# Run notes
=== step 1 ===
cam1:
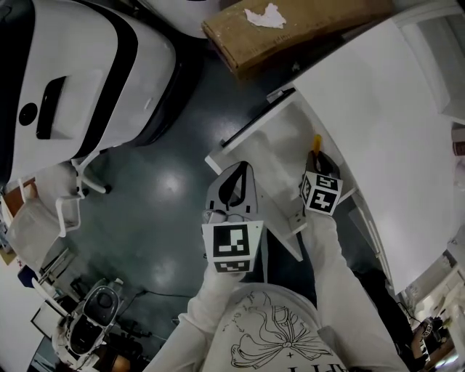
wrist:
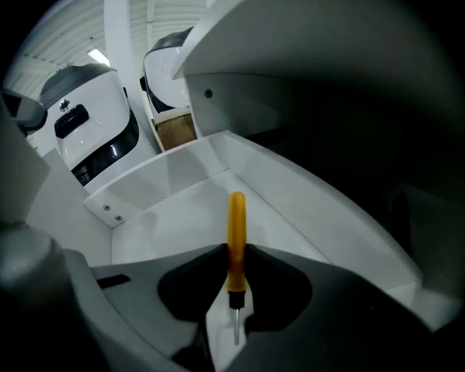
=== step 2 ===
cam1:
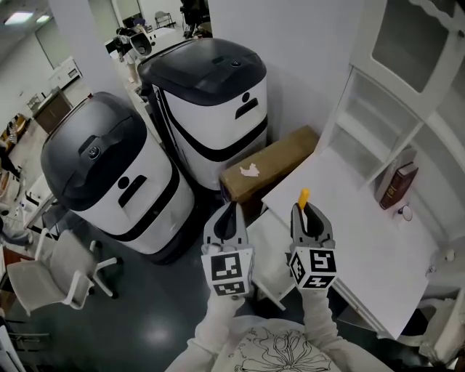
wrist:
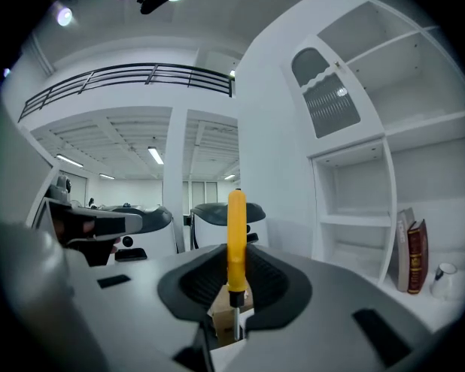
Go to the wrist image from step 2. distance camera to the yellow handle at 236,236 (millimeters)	106
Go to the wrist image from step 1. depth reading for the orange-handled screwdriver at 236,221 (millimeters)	111
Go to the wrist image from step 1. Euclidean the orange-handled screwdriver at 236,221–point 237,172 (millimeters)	138
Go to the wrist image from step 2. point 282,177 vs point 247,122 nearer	point 282,177
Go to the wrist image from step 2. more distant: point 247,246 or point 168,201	point 168,201
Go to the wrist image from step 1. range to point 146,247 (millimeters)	144
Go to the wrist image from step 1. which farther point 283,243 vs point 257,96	point 257,96
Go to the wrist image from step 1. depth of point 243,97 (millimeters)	202
